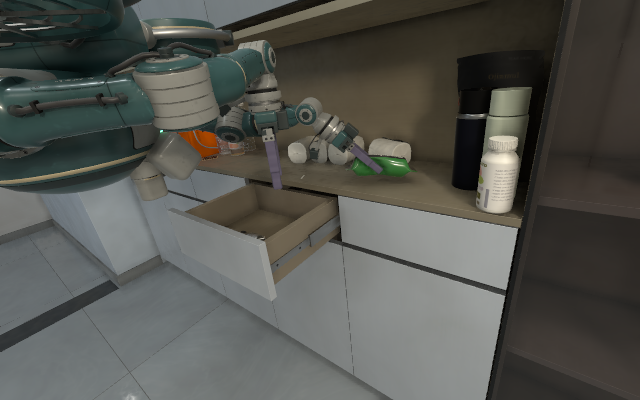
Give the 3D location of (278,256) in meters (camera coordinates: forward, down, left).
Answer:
(0.655, 0.131, 0.096)

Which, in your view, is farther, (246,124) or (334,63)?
(334,63)

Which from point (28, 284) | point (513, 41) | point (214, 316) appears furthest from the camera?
point (28, 284)

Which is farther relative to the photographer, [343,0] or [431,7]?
[431,7]

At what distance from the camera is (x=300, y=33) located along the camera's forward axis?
0.815 meters

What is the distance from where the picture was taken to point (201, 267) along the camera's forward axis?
5.283 ft

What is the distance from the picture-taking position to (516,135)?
1.768 feet

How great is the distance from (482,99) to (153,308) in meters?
1.846

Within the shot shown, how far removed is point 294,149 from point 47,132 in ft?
2.466

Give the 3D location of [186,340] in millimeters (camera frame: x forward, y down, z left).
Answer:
(1380, 686, 652)

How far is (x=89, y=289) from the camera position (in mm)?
1850

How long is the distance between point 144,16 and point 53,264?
7.219 feet

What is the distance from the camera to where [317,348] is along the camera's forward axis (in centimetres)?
115.6

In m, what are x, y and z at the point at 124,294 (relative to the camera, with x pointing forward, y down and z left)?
(1.762, 0.589, 1.219)

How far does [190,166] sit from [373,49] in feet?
2.158

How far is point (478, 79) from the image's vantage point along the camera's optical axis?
0.656m

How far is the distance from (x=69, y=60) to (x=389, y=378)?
1134mm

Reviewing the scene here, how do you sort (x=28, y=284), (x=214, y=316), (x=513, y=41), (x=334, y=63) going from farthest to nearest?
(x=28, y=284), (x=214, y=316), (x=334, y=63), (x=513, y=41)

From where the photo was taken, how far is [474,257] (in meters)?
0.605

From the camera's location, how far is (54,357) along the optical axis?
54.03 inches

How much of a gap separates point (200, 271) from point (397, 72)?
1460mm

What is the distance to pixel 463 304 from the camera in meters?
0.664

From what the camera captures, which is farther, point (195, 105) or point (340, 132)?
point (340, 132)
